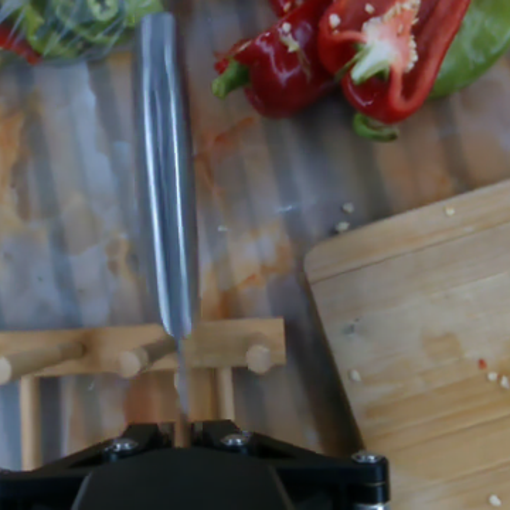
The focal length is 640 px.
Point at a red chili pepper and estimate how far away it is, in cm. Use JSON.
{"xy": [269, 64], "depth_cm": 28.0}
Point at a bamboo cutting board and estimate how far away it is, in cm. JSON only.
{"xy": [473, 288], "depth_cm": 28.9}
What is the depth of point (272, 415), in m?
0.31
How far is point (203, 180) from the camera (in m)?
0.33
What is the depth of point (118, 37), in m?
0.32
